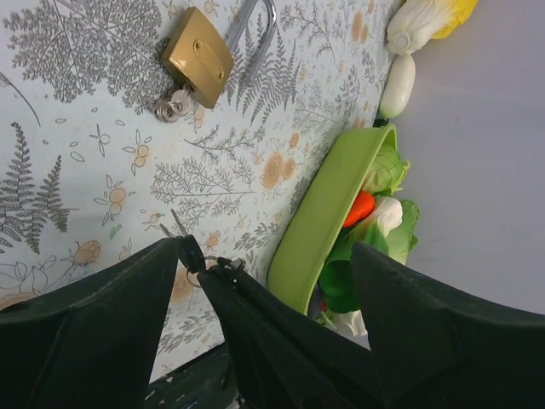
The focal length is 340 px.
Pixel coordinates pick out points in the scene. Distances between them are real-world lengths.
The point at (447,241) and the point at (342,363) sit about 0.628 metres from each other.
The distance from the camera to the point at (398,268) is 0.107 metres.
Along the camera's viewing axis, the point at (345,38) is 0.467 metres out.
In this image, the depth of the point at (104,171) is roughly 0.221 metres.
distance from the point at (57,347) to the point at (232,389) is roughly 0.521 metres
